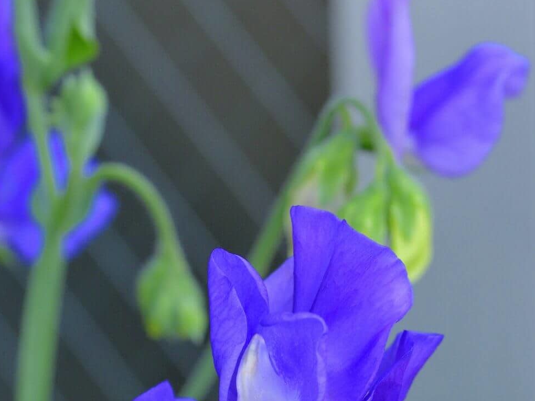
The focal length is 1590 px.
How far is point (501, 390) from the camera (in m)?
0.404
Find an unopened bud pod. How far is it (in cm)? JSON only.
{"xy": [410, 222], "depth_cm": 26.2}
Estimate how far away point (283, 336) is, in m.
0.208
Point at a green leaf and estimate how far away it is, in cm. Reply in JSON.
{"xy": [74, 8], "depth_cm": 28.9}
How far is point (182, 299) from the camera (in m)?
0.317
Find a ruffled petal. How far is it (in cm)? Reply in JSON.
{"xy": [348, 297], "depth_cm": 21.0}
